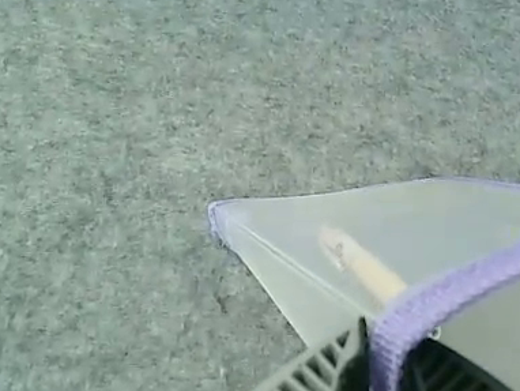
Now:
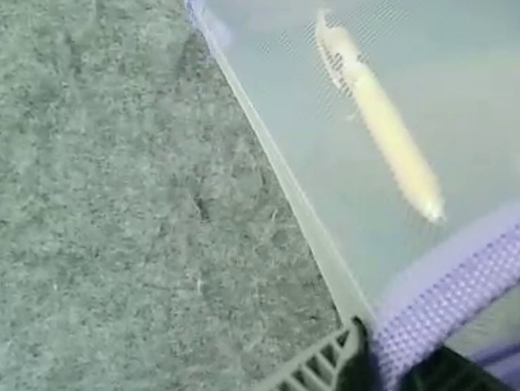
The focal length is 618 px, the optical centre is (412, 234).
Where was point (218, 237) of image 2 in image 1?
[236, 329]
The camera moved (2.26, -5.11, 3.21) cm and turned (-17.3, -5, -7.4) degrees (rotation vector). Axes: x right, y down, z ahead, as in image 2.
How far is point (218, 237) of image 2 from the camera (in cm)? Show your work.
Same point in image 1: (236, 329)
Lens distortion: small
With the camera's turn undone = (236, 329) rotated by (17.3, 5, 7.4) degrees = (294, 122)
Shift in y = 122 − 237 = -115 px
Pixels from centre = 122 − 234 = -112 px
Depth = (focal length × move down − pixels from centre × move ahead) / shift = (618 × (-5.11) − (-112) × 3.21) / (-115) = (-3157.98 − (-359.52)) / (-115) = -2798.46 / (-115) = 24.3 cm
